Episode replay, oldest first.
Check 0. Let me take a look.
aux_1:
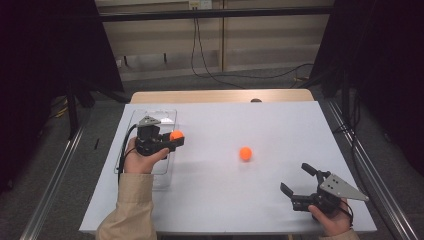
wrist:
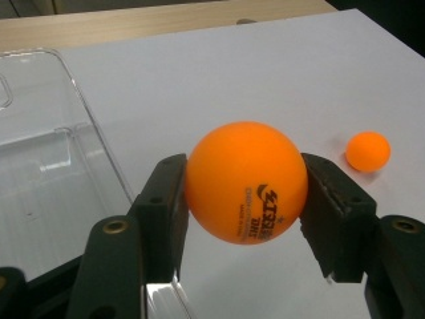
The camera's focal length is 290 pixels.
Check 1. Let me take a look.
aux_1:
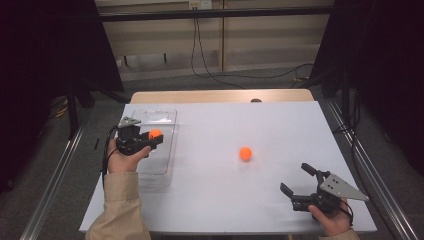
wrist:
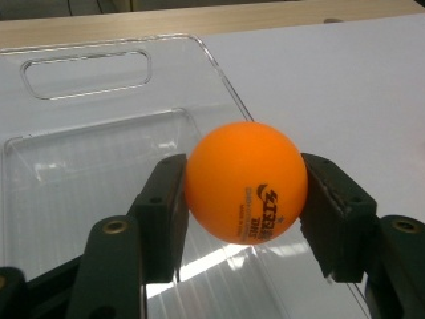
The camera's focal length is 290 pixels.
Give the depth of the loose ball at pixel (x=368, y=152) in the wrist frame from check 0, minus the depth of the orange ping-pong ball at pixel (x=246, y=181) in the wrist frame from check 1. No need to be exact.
0.20 metres.
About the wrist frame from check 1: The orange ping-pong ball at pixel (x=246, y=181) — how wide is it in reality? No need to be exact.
~0.03 metres.
